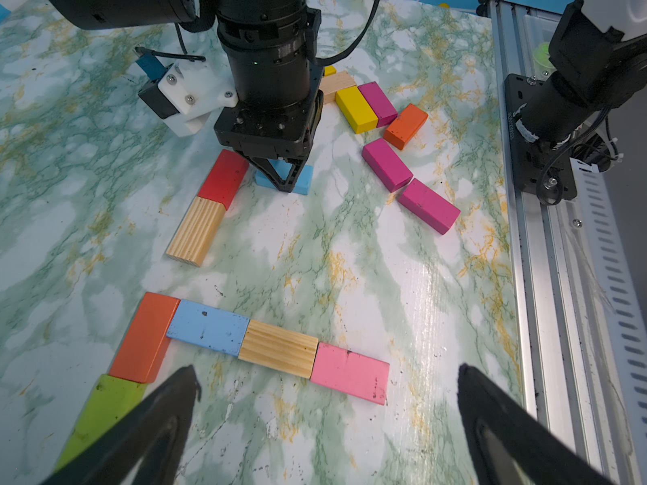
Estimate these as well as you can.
[request] 6 inches forward along the gripper axis — would that still leave it short of the wood block near (275, 347)? (yes/no)
[reply] No.
[request] Is the gap between the fingertips and the orange block near (145, 342) smaller than 4.1 inches? (yes/no)
[reply] No.
[request] How far ahead of your fingertips is the pink block near (345, 371), counting only the way the gripper faces? A rough figure will do.
[reply] Roughly 3 inches.
[request] left or right for the pink block near (345, 371)
[reply] Right.
[request] For the next grasp on the wood block near (275, 347), shift left or shift right?
[reply] Left.
